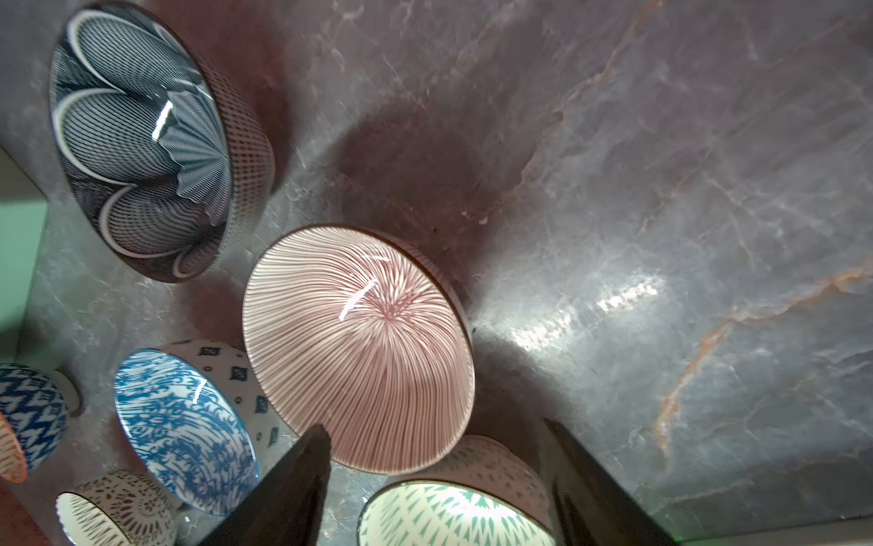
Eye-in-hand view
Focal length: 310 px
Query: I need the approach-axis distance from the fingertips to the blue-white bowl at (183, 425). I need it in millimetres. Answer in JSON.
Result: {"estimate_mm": 94}
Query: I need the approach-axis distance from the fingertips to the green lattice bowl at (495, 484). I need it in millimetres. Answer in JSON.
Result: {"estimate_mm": 20}
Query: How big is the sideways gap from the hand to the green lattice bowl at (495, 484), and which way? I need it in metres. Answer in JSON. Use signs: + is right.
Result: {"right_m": 0.028}
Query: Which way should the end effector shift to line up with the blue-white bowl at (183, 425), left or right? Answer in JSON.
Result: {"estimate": "left"}
